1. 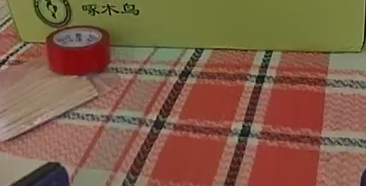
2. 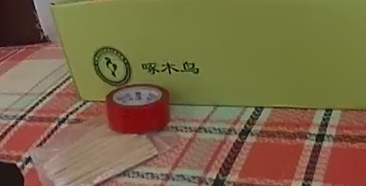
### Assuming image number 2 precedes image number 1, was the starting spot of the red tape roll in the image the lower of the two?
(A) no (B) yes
B

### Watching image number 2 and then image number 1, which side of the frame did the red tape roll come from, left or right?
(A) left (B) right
B

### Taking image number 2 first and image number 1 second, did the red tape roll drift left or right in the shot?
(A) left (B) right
A

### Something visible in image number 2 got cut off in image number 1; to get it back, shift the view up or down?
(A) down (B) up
B

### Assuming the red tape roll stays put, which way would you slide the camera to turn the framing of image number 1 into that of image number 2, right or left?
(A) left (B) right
A

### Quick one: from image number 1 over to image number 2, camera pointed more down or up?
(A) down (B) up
B

